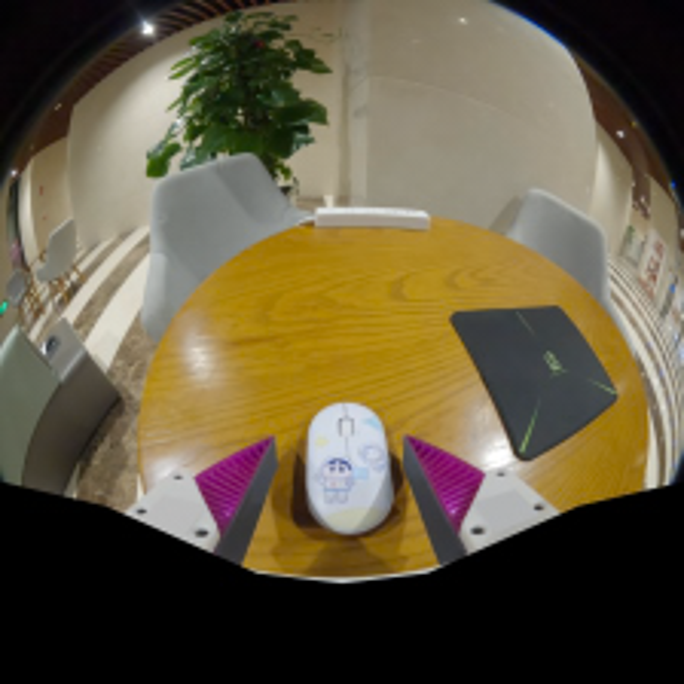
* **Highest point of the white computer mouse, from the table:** 27 millimetres
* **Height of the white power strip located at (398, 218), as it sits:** 28 millimetres
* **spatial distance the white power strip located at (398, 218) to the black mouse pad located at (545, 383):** 403 millimetres
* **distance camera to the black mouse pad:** 237 millimetres
